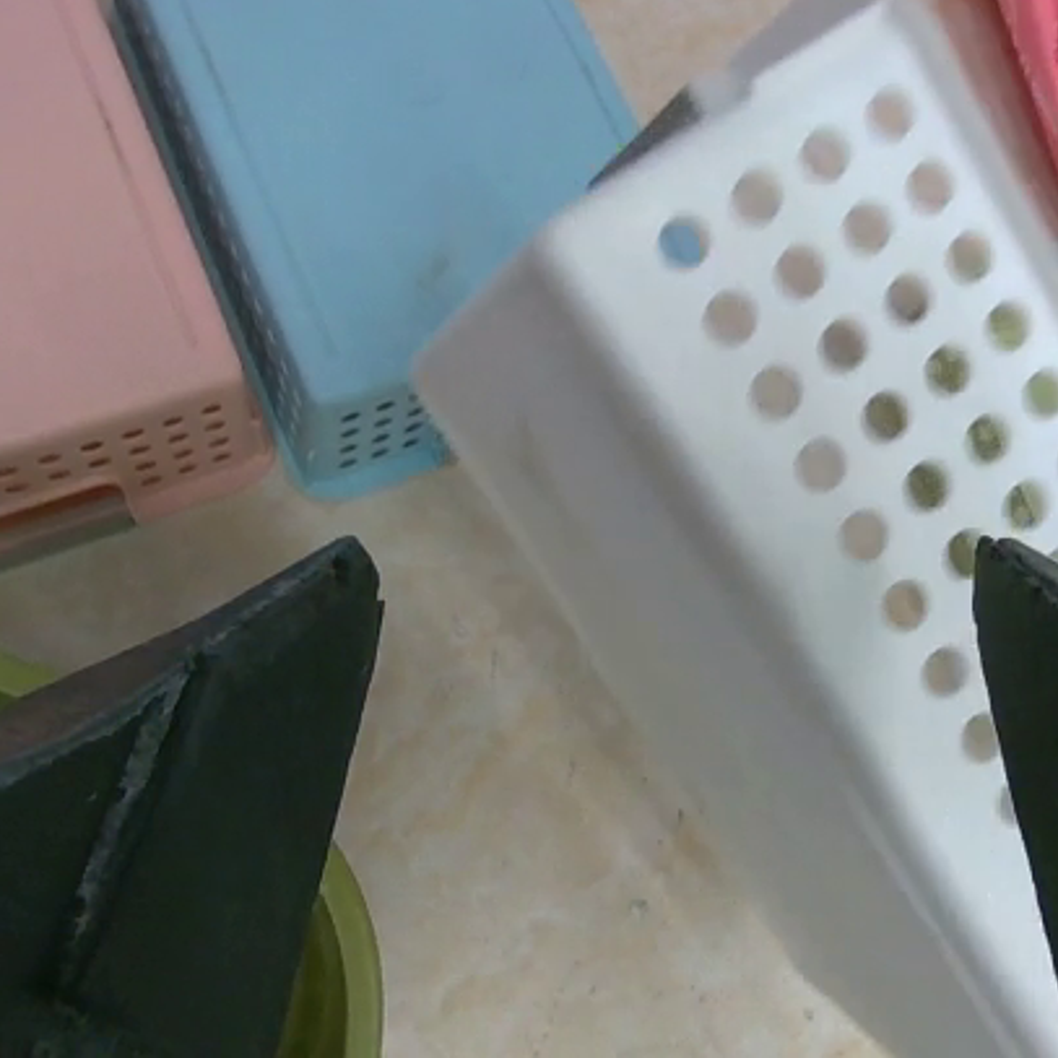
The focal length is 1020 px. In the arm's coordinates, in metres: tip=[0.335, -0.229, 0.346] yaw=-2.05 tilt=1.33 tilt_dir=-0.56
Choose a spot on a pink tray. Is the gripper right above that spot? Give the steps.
Pink tray: pixel (37, 388)
Where the gripper would land: (459, 801)
Error right in the picture ≈ -0.171 m
Error up in the picture ≈ 0.124 m
Picture right, in the arm's axes = (cos(yaw), sin(yaw)) = (cos(-2.05), sin(-2.05)) = (-0.461, -0.887)
Picture up, in the arm's axes = (-sin(yaw), cos(yaw)) = (0.887, -0.461)
Move = error right × picture right + error up × picture up = -0.171 × (-0.461, -0.887) + 0.124 × (0.887, -0.461) = (0.189, 0.095) m
Goal = tip + move = (0.335, -0.229) + (0.189, 0.095) = (0.524, -0.134) m
Distance to move = √(0.189² + 0.095²) = 0.212 m
Lined up (within 0.02 m)? 0.212 ≥ 0.02, so no
